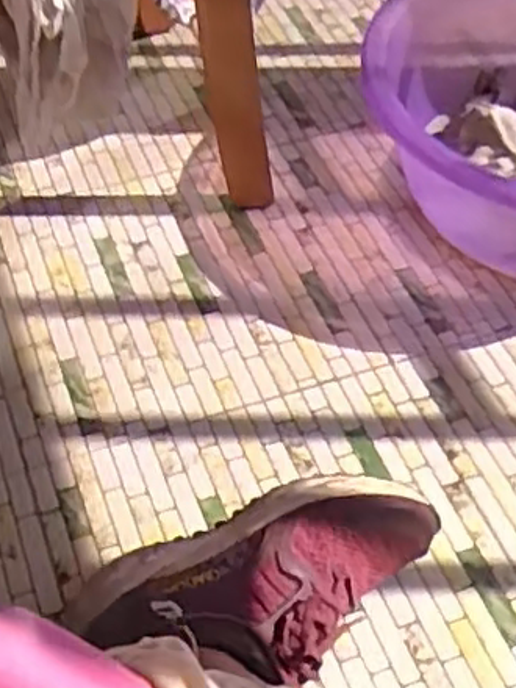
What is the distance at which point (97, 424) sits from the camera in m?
0.743

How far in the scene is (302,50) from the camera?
3.651ft

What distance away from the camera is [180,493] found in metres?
0.696

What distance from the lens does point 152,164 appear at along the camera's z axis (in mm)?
976

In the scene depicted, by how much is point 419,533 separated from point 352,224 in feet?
1.255

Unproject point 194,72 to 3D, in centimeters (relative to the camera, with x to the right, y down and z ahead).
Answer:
(-7.0, -29.5, 110.0)

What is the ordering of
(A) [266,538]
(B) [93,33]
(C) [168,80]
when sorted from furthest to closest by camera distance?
(C) [168,80]
(B) [93,33]
(A) [266,538]

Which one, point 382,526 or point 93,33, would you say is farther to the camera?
point 93,33

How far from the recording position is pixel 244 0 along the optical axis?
0.910 meters

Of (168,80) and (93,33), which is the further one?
(168,80)

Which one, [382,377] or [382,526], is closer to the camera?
[382,526]

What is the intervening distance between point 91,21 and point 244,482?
1.172 feet

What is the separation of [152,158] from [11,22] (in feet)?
0.947

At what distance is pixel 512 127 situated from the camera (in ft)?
3.065

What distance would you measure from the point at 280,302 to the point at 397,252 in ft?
0.399

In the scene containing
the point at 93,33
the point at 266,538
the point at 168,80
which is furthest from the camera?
the point at 168,80

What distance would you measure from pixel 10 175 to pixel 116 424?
1.141 ft

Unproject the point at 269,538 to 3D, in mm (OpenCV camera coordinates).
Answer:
(7, 119, 564)

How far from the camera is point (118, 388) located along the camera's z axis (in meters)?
0.770

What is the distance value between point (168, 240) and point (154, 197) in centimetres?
6.1

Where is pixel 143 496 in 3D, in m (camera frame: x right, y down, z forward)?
(-0.086, 0.114, 0.694)

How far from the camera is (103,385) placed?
2.537 ft

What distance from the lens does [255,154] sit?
3.198 feet
